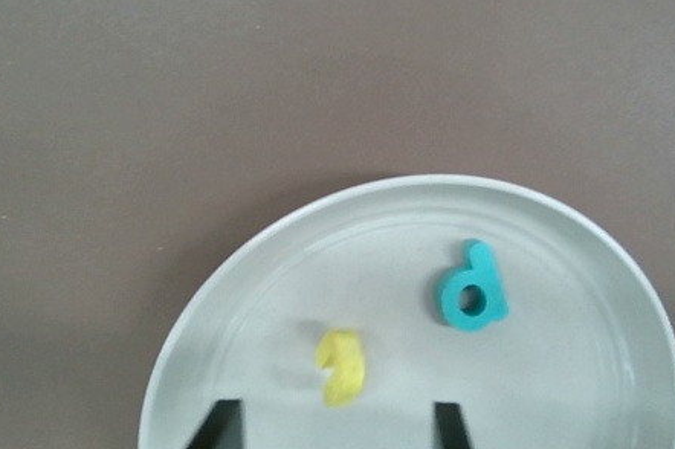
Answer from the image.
What would a ruler say the yellow curved letter at [341, 368] is, lengthwise?
29 mm

Before I do anything, I need to know how wide the yellow curved letter at [341, 368] is.
18 mm

I'm wondering how far the yellow curved letter at [341, 368] is from the teal looped letter at [471, 290].
56 mm

